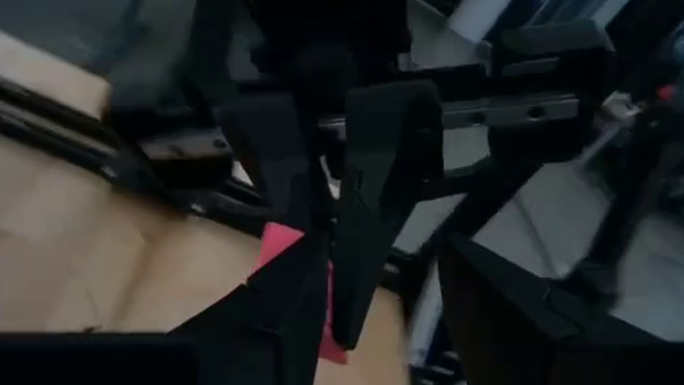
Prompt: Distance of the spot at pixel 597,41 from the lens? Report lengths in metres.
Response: ~0.138 m

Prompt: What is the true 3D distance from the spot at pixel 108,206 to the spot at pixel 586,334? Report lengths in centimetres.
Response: ~53.3 cm

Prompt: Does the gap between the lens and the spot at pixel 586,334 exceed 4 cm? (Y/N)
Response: Y

